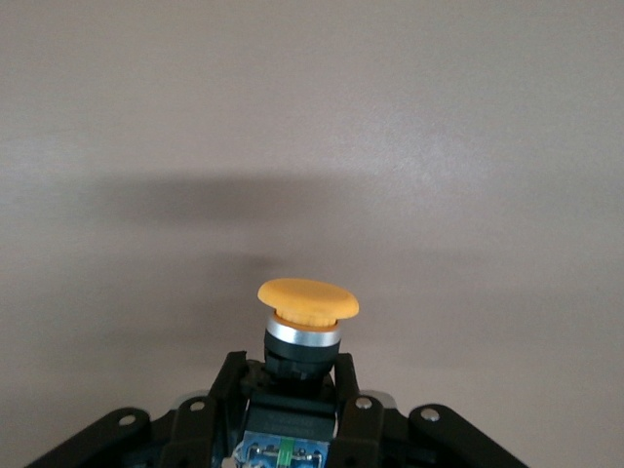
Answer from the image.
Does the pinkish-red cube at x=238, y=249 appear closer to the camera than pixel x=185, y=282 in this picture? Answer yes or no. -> Pinkish-red cube not found
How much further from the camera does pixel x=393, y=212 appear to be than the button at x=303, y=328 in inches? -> 3.9
